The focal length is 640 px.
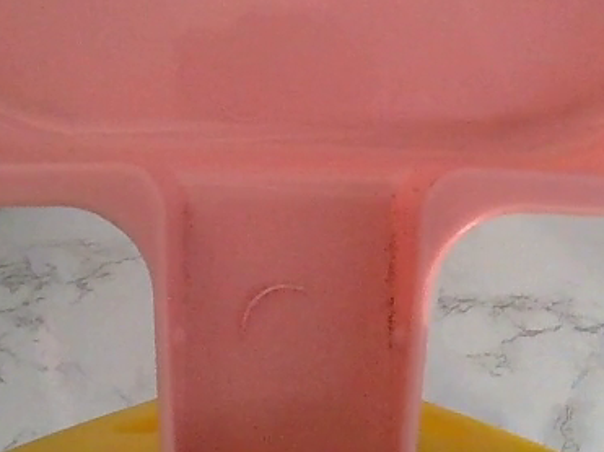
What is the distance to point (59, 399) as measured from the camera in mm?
327

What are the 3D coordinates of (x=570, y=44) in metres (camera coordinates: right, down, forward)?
(0.039, -0.026, 0.093)

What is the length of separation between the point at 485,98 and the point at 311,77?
0.03m

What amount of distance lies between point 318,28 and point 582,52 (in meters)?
0.04

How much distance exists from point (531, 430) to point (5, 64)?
14.74 inches

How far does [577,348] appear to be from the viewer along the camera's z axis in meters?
0.42

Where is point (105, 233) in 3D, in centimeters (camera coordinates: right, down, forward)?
(-11.7, 0.4, 37.5)

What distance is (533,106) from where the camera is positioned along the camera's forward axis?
0.307ft

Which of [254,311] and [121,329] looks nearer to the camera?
[254,311]

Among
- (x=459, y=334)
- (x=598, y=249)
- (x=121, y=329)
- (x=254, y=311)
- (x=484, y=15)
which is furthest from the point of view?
(x=598, y=249)

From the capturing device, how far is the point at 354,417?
63mm

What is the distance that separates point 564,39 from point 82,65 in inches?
2.77

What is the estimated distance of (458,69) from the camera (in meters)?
0.09

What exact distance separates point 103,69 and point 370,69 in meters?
0.04

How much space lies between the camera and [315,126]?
9.5cm

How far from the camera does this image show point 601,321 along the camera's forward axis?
434 mm

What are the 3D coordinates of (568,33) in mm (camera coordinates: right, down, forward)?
(38, -28, 92)

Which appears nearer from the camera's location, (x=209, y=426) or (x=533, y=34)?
(x=209, y=426)

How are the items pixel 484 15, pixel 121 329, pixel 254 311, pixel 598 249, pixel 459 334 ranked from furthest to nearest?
pixel 598 249
pixel 459 334
pixel 121 329
pixel 484 15
pixel 254 311

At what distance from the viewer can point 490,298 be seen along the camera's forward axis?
420mm

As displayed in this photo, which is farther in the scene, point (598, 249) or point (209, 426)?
point (598, 249)

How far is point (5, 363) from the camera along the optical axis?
1.077ft

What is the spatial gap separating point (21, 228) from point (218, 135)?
31.0 cm
